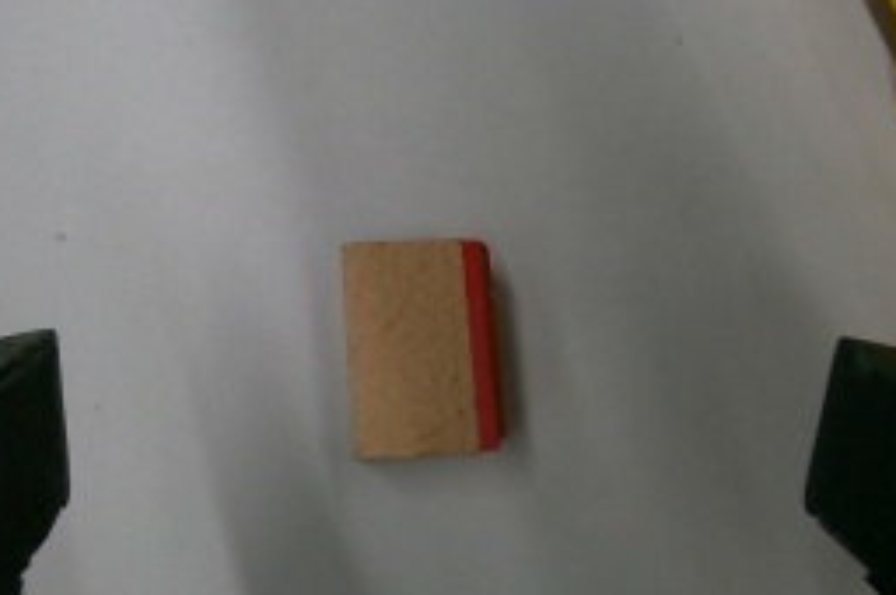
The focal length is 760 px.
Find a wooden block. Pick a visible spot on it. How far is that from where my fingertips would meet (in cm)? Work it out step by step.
Where the fingertips would meet: at (419, 341), depth ≈ 11.2 cm
Wooden block: at (425, 348), depth ≈ 12.2 cm
Forward = object depth - fingertip depth = 12.2 - 11.2 = 1.0 cm
Right of the fingertips ≈ 0.2 cm
Down from the fingertips ≈ 0.2 cm
Total distance = sqrt(forward^2 + right^2 + down^2) = sqrt(1.0^2 + 0.2^2 + 0.2^2) = 1.0 cm
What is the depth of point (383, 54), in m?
0.149
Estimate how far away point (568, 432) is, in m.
0.135
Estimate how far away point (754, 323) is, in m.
0.139
